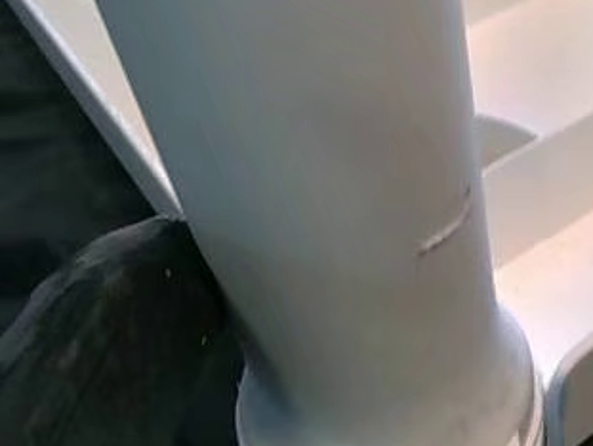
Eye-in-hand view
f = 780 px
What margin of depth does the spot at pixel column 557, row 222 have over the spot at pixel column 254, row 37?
3.5 in more distance.
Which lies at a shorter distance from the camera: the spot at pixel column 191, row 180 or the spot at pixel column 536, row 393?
The nearer one is the spot at pixel column 191, row 180.
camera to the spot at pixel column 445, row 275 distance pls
The camera is 3.3 in from the spot at pixel column 445, row 275.
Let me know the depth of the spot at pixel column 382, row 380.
Somewhere near 3.5 in.
